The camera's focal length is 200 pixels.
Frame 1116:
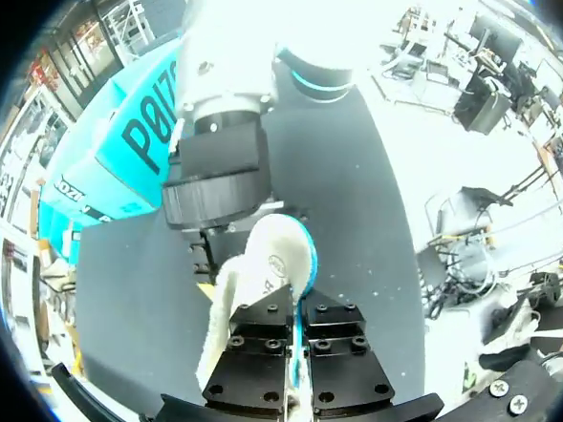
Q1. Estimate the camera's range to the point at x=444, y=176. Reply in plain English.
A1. The camera is 108.0 centimetres from the point at x=444, y=176.

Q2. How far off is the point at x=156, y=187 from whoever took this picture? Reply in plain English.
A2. 28.2 centimetres, roughly.

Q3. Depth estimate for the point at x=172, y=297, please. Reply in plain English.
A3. 22.9 centimetres, roughly.

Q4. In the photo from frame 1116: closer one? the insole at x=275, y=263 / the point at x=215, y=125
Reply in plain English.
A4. The insole at x=275, y=263.

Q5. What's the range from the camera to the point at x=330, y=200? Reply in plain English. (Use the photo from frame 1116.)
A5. It's about 26.8 centimetres away.

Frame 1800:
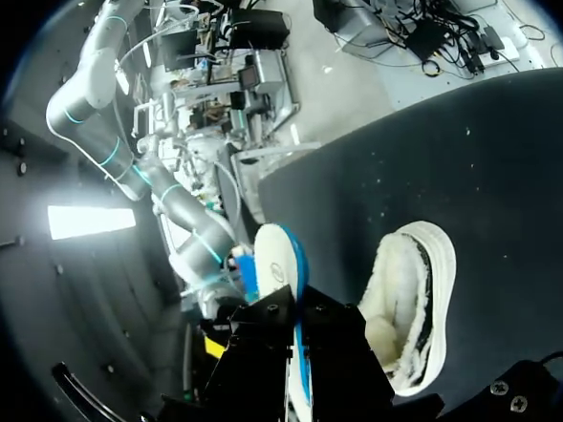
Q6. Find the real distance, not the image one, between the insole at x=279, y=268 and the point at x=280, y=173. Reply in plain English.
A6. 41.2 centimetres or so.

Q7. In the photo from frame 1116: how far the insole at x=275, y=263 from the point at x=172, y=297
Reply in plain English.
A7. That's roughly 20.0 centimetres.

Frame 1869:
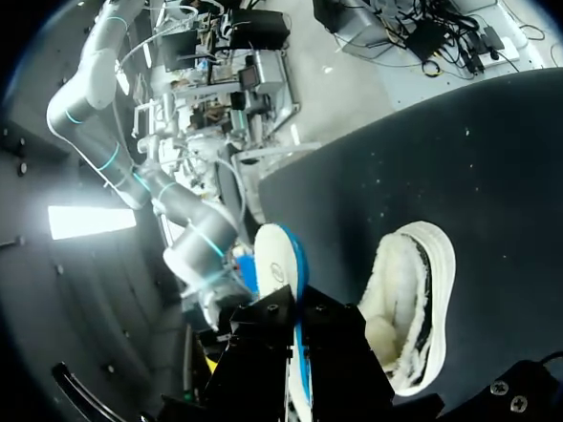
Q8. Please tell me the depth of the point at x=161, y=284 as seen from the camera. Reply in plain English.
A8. I'd say 407.4 centimetres.

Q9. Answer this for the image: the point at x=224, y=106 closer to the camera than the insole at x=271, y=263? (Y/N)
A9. N.

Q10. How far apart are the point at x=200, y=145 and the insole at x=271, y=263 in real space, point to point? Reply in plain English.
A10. Around 388.3 centimetres, point to point.

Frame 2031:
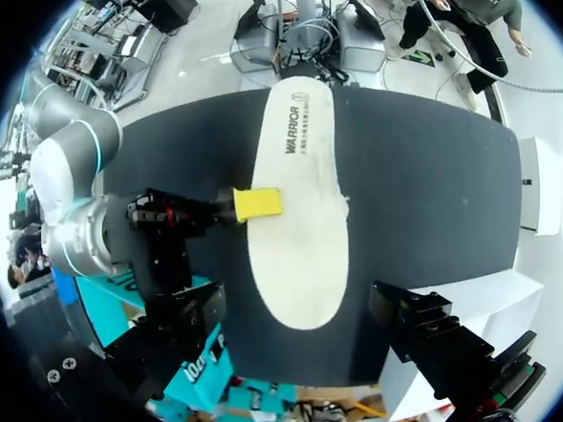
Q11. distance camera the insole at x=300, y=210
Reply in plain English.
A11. It's roughly 16.6 centimetres from the lens.

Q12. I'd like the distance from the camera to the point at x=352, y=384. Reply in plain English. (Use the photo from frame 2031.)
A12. That's 34.7 centimetres.

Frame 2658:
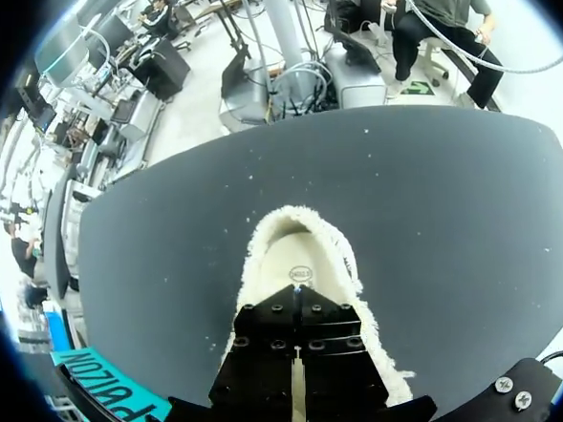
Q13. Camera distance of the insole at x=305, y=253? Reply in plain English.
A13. Close to 12.3 centimetres.

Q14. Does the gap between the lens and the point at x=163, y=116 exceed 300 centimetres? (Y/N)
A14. N.

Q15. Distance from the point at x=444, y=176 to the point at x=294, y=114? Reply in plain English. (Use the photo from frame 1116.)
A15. About 135.6 centimetres.

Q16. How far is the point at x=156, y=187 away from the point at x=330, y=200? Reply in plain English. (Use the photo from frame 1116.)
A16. I get 27.2 centimetres.

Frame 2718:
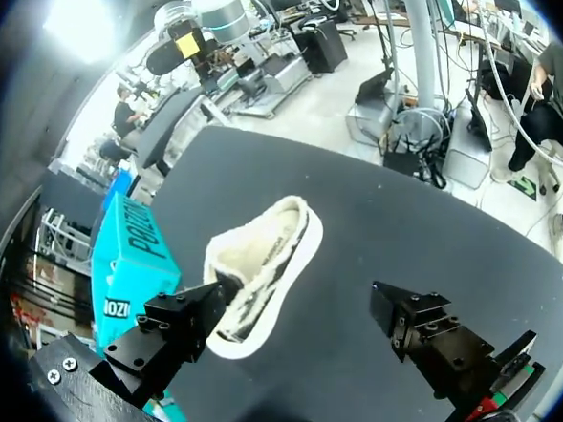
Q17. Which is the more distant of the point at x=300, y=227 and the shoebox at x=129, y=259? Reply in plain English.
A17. The shoebox at x=129, y=259 is the farther one.

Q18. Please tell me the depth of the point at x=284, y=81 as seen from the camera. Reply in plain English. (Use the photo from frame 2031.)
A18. That's 18.1 centimetres.

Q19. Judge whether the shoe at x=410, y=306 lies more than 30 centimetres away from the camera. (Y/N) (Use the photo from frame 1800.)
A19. N.

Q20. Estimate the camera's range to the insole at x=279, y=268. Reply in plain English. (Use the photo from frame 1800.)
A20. Depth: 11.6 centimetres.

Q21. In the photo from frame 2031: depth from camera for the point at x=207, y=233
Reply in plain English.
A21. Its depth is about 37.3 centimetres.

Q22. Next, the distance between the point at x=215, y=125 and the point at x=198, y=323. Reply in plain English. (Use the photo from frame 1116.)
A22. About 22.8 centimetres.

